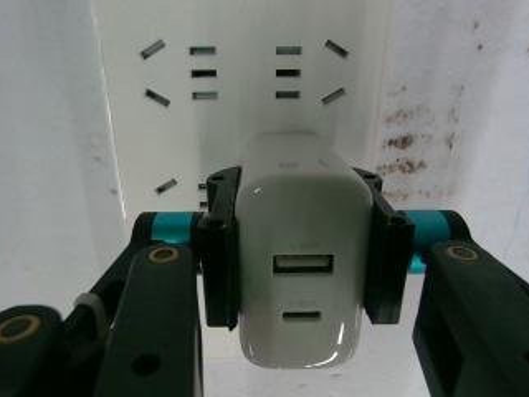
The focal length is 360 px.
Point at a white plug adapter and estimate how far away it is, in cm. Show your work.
Position in the image: (303, 194)
Opposite edges: (240, 250), (366, 250)
Apparent size = 366 - 240 = 126 px
Real size ≈ 2.9 cm
Depth = focal length · real size / apparent size = 360 · 2.9 / 126 = 8.3 cm
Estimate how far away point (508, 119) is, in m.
0.147
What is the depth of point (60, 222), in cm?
15.2
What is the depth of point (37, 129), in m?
0.138
